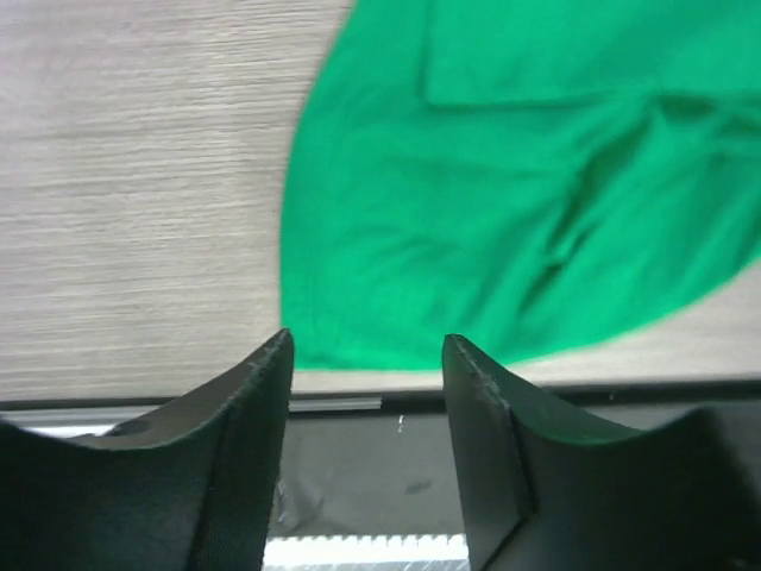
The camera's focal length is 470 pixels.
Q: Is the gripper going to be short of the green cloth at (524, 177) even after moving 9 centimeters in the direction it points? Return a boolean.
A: True
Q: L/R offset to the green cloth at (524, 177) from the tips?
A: About 8.0 centimeters right, I think.
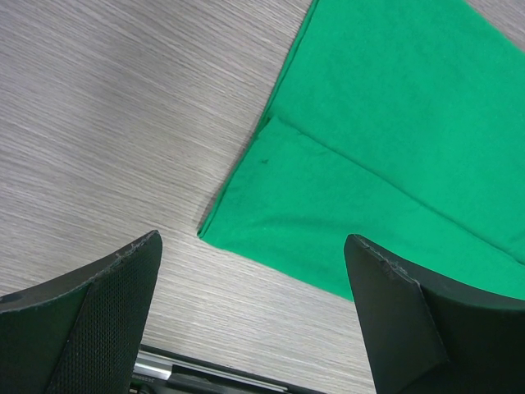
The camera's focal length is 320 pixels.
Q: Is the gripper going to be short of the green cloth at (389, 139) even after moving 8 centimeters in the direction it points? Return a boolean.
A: True
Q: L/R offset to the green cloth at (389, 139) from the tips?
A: About 12.9 centimeters right, I think.
